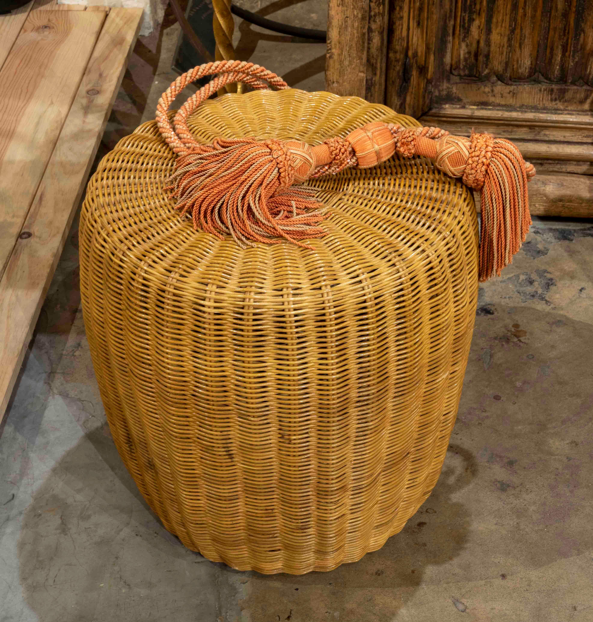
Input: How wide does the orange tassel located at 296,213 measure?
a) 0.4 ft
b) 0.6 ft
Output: a
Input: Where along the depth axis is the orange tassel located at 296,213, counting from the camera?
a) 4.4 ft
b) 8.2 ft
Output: a
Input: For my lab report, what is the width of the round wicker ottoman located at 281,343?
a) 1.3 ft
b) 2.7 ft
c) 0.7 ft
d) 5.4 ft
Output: a
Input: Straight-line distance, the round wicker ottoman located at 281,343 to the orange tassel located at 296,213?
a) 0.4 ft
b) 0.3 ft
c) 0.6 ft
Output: c
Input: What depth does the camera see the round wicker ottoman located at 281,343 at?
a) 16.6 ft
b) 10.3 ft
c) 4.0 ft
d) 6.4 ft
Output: c
